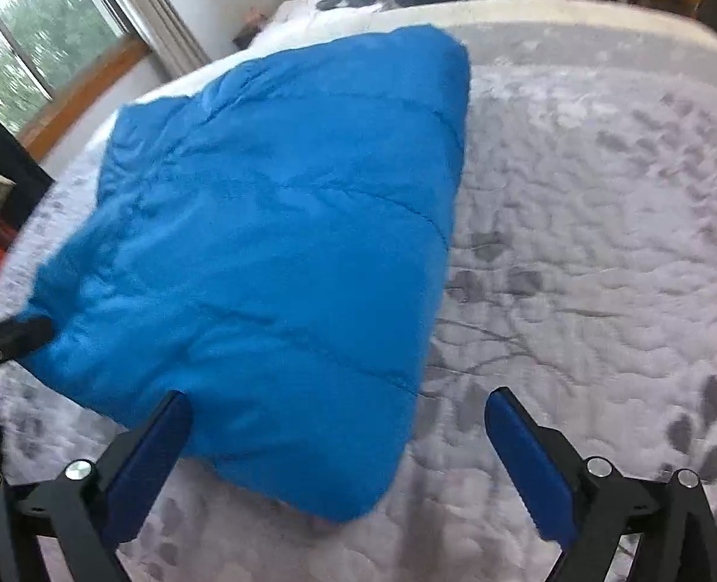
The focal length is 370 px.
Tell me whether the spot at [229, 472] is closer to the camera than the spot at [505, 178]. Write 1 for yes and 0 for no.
1

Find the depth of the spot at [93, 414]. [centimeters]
About 23.9 cm.

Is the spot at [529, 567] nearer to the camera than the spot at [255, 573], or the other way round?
The spot at [529, 567].

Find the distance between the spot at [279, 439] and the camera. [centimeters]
About 10.7 cm.

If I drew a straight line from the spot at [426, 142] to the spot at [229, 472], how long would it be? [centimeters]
About 16.4 cm.

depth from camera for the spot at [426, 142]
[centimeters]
About 16.2 cm.

